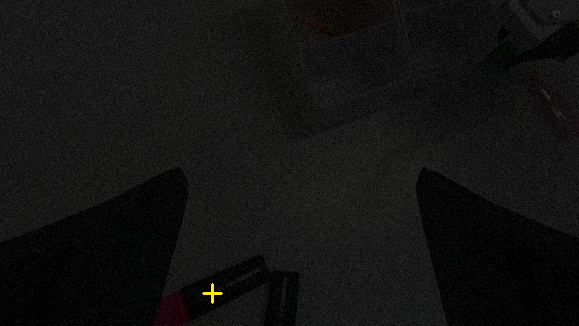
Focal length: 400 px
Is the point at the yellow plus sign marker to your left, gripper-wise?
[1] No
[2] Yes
[2] Yes

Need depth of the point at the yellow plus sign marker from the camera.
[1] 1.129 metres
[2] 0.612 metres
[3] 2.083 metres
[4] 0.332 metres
[4] 0.332 metres

